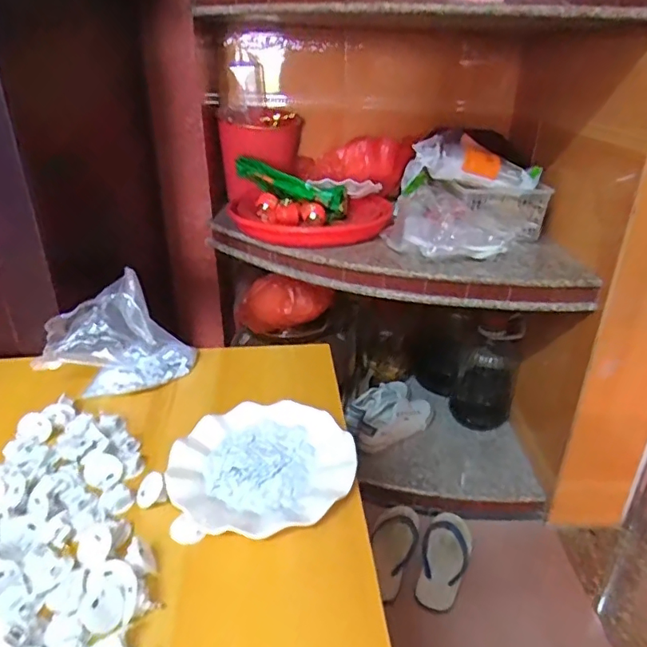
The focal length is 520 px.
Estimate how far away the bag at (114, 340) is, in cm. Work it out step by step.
Edge pixels: (34, 368), (143, 294)
Real span: about 17.1 cm
Span in the image = sqrt((143 - 34)^2 + (368 - 294)^2) = 132 px
Depth = focal length * real span / span in the image = 520 * 17.1 / 132 = 67.4 cm
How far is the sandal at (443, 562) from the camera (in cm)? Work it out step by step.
Edge pixels: (454, 513), (433, 612)
Real span: about 20.8 cm
Span in the image = sqrt((454 - 433)^2 + (612 - 513)^2) = 101 px
Depth = focal length * real span / span in the image = 520 * 20.8 / 101 = 107.1 cm
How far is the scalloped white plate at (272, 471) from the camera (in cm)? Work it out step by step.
Edge pixels: (164, 472), (356, 471)
Real span: about 19.6 cm
Span in the image = sqrt((356 - 164)^2 + (472 - 471)^2) = 192 px
Depth = focal length * real span / span in the image = 520 * 19.6 / 192 = 53.1 cm
